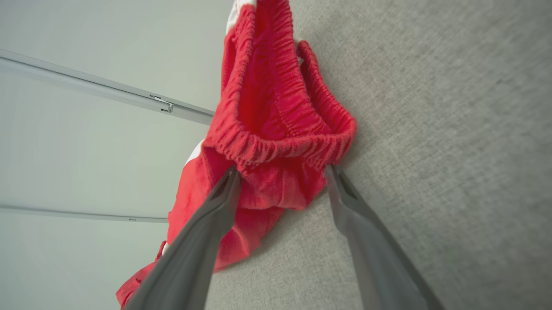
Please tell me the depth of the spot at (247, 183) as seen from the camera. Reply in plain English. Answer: Around 0.104 m.
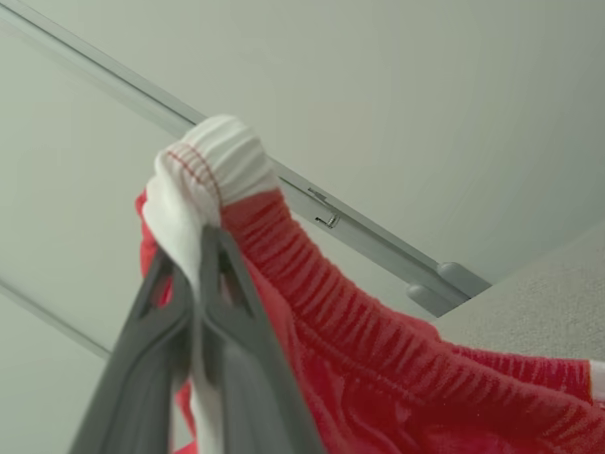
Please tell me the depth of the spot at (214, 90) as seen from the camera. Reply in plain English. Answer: Around 0.723 m.
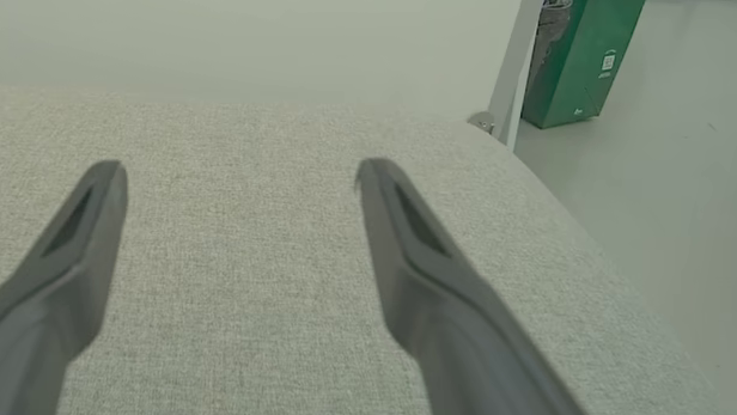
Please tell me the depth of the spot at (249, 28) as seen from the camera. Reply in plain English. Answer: Around 0.694 m.
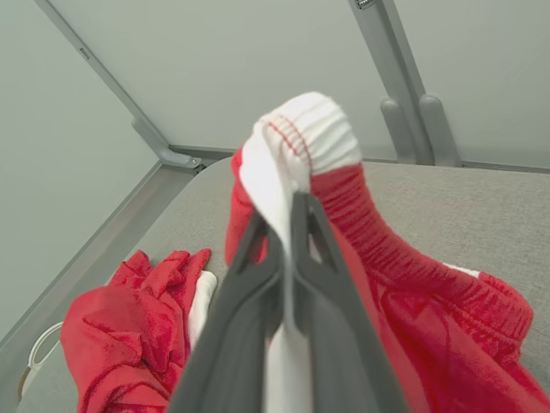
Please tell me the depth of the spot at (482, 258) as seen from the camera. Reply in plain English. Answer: Around 0.330 m.
